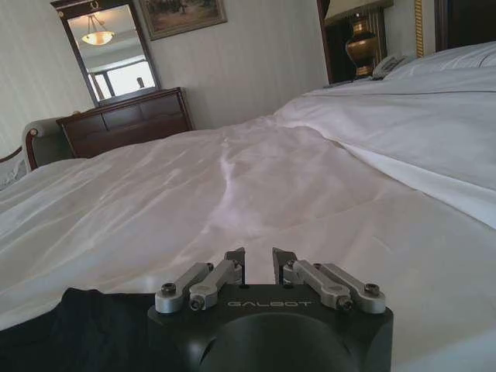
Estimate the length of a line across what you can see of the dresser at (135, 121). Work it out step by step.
Real size ≈ 111.7 cm
Edges: (67, 140), (186, 107)
Apparent size = sqrt((186 - 67)^2 + (140 - 107)^2) = 123 px
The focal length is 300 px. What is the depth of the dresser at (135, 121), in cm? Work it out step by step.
Depth = focal length * real size / apparent size = 300 * 111.7 / 123 = 272.4 cm
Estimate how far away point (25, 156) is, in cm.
247.6
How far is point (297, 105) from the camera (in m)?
1.041
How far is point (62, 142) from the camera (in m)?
2.855
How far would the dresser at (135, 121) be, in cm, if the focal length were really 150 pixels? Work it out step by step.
Depth = focal length * real size / apparent size = 150 * 111.7 / 123 = 136.2 cm
